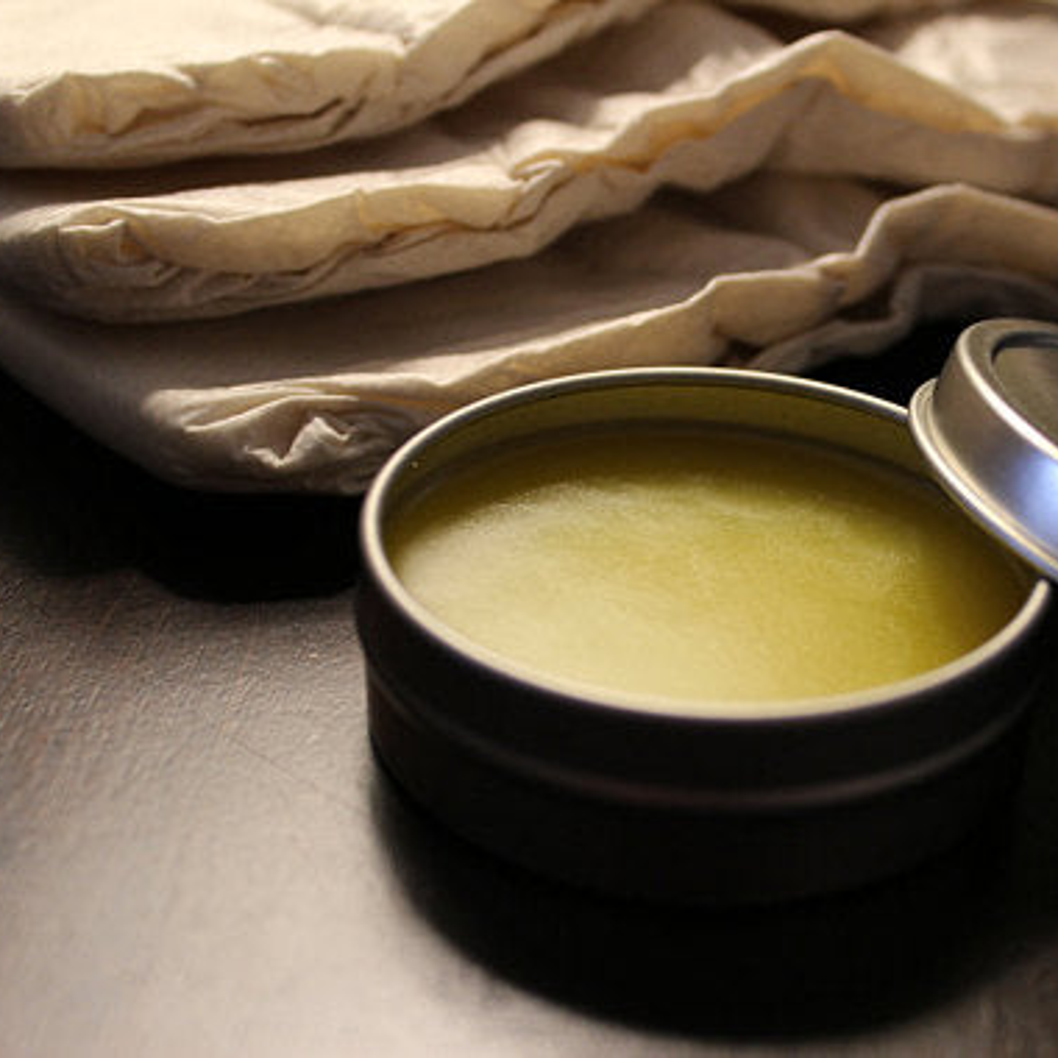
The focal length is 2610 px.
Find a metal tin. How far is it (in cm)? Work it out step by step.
Pixel: (658, 758)
Edges: (357, 608), (1003, 786)
Size in pixels = √((1003 − 357)² + (786 − 608)²) = 670 px
Physical size ≈ 6.1 cm
Depth = focal length × physical size / size in pixels = 2610 × 6.1 / 670 = 23.8 cm
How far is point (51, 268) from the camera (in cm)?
28.9
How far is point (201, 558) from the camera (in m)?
0.285
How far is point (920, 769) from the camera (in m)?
0.238
